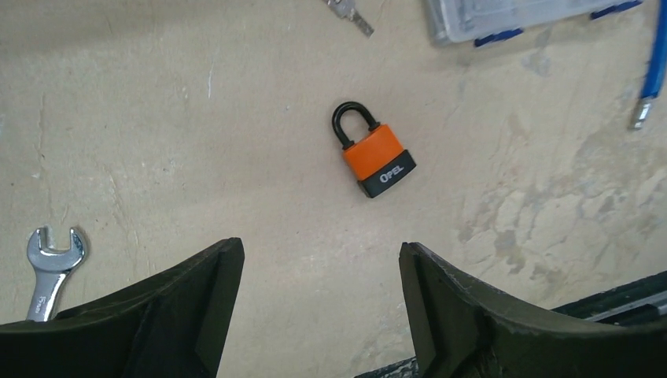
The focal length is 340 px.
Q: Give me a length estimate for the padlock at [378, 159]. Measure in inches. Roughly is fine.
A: approximately 3 inches
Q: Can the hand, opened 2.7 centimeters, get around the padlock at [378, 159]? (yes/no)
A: no
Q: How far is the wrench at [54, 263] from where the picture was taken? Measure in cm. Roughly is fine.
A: approximately 23 centimeters
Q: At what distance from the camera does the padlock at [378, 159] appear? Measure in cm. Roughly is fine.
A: approximately 26 centimeters
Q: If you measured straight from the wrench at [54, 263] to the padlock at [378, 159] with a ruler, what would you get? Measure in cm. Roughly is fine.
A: approximately 24 centimeters
